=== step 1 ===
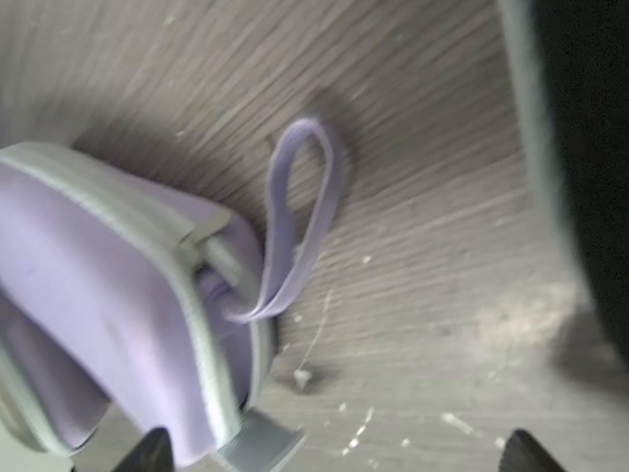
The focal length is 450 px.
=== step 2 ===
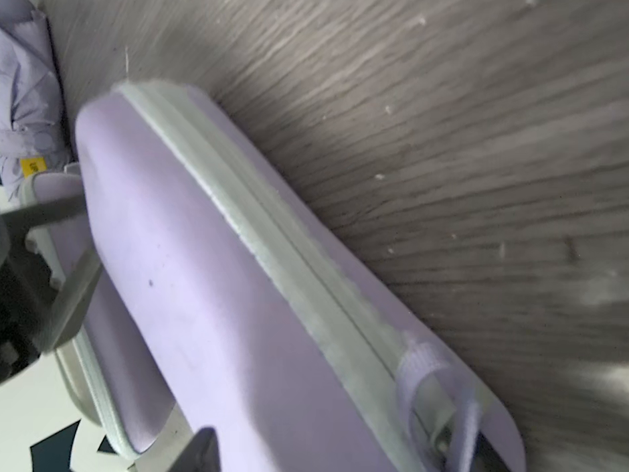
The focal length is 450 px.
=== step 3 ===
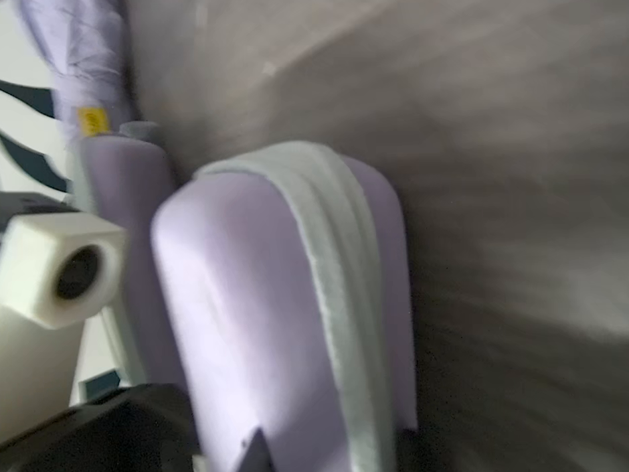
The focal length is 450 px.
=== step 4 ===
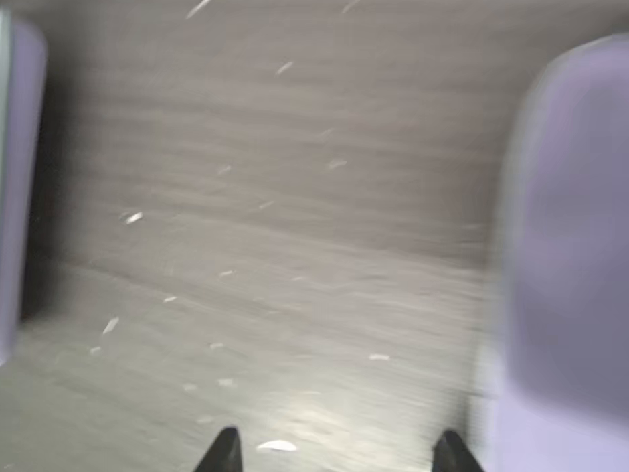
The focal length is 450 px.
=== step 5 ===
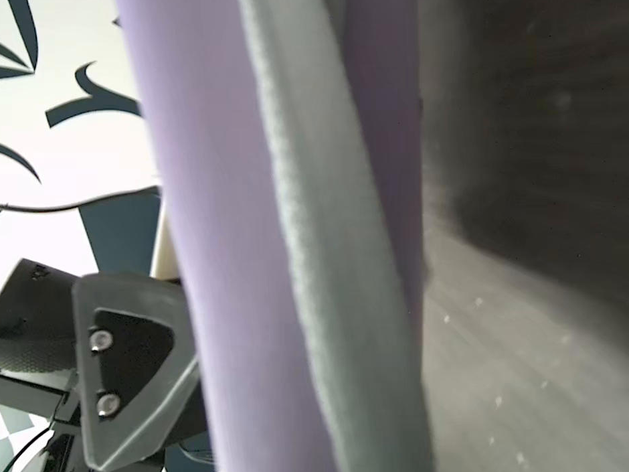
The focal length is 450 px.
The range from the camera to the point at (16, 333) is 0.260 meters.
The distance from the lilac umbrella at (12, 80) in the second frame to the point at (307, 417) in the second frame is 0.336 meters.
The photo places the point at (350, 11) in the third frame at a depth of 0.093 meters.
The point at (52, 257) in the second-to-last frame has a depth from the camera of 0.276 meters.
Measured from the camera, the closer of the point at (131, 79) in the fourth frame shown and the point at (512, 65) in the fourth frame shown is the point at (512, 65) in the fourth frame shown.
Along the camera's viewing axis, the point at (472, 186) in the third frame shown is 0.078 meters out.
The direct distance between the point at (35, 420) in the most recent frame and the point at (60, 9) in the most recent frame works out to 0.520 meters.
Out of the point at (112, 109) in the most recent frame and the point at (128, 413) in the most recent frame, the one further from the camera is the point at (112, 109) in the most recent frame.
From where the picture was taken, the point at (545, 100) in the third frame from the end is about 0.061 meters away.
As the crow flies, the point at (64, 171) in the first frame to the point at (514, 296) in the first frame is 0.162 meters.
